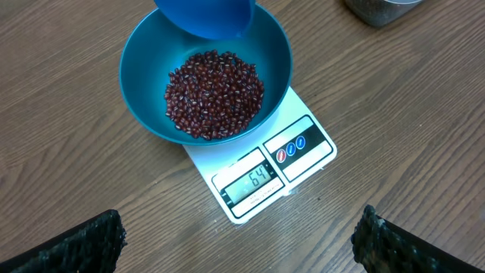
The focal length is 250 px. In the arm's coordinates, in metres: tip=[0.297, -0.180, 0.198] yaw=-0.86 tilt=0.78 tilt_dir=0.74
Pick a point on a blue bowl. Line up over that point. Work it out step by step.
Blue bowl: at (161, 45)
Where the gripper would land: (247, 220)
Gap right in the image ~ -0.099 m
Gap up in the image ~ 0.188 m
Image right, in the arm's axes = (cos(yaw), sin(yaw)) = (cos(-0.86), sin(-0.86)) = (0.652, -0.758)
Image up, in the arm's axes = (-sin(yaw), cos(yaw)) = (0.758, 0.652)
Move = gap right * image right + gap up * image up = -0.099 * (0.652, -0.758) + 0.188 * (0.758, 0.652) = (0.078, 0.198) m
Target = tip + move = (0.297, -0.180) + (0.078, 0.198) = (0.375, 0.018) m
Length of the move = sqrt(0.078**2 + 0.198**2) = 0.213 m
Already lined up (within 0.02 m)? 0.213 >= 0.02, so no
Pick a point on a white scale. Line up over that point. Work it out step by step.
White scale: at (253, 167)
Where the gripper would land: (247, 220)
Gap right in the image ~ 0.006 m
Gap up in the image ~ 0.059 m
Image right, in the arm's axes = (cos(yaw), sin(yaw)) = (cos(-0.86), sin(-0.86)) = (0.652, -0.758)
Image up, in the arm's axes = (-sin(yaw), cos(yaw)) = (0.758, 0.652)
Move = gap right * image right + gap up * image up = 0.006 * (0.652, -0.758) + 0.059 * (0.758, 0.652) = (0.049, 0.034) m
Target = tip + move = (0.297, -0.180) + (0.049, 0.034) = (0.346, -0.146) m
Length of the move = sqrt(0.049**2 + 0.034**2) = 0.060 m
Already lined up (within 0.02 m)? 0.060 >= 0.02, so no
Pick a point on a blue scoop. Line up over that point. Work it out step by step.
Blue scoop: at (209, 25)
Where the gripper would land: (247, 220)
Gap right in the image ~ -0.040 m
Gap up in the image ~ 0.196 m
Image right, in the arm's axes = (cos(yaw), sin(yaw)) = (cos(-0.86), sin(-0.86)) = (0.652, -0.758)
Image up, in the arm's axes = (-sin(yaw), cos(yaw)) = (0.758, 0.652)
Move = gap right * image right + gap up * image up = -0.040 * (0.652, -0.758) + 0.196 * (0.758, 0.652) = (0.122, 0.158) m
Target = tip + move = (0.297, -0.180) + (0.122, 0.158) = (0.419, -0.022) m
Length of the move = sqrt(0.122**2 + 0.158**2) = 0.200 m
Already lined up (within 0.02 m)? 0.200 >= 0.02, so no
